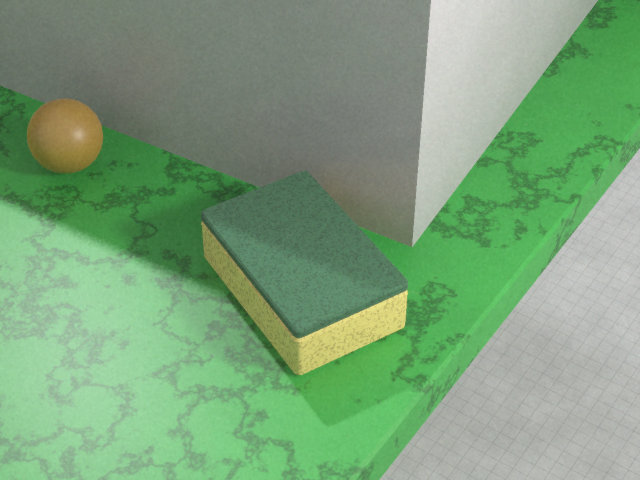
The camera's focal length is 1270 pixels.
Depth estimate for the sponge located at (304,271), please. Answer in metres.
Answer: 0.634 m
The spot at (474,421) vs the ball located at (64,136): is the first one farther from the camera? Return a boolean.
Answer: True
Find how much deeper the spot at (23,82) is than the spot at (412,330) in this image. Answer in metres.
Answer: 0.133 m
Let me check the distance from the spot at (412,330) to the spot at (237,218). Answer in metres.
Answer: 0.107 m
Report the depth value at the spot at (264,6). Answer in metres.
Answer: 0.642 m
